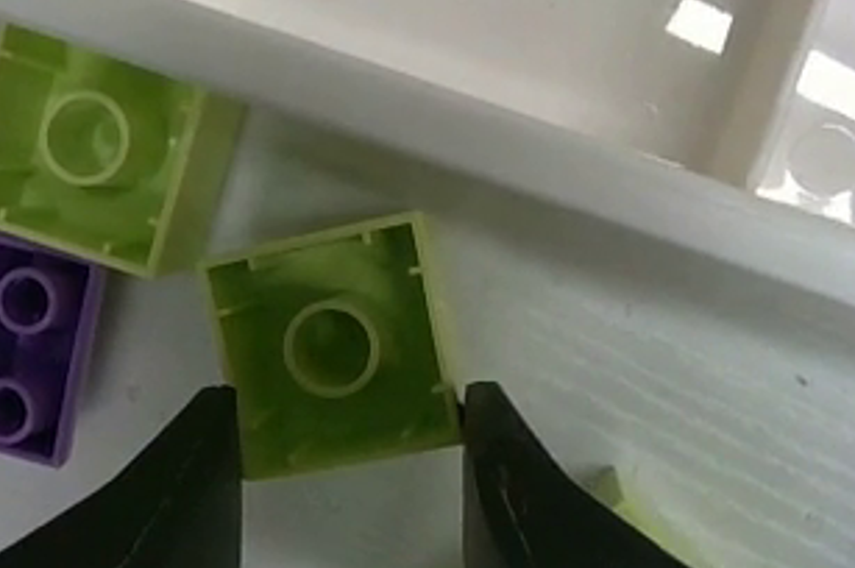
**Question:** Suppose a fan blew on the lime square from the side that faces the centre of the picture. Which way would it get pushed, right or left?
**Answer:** left

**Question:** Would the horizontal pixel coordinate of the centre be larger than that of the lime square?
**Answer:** yes

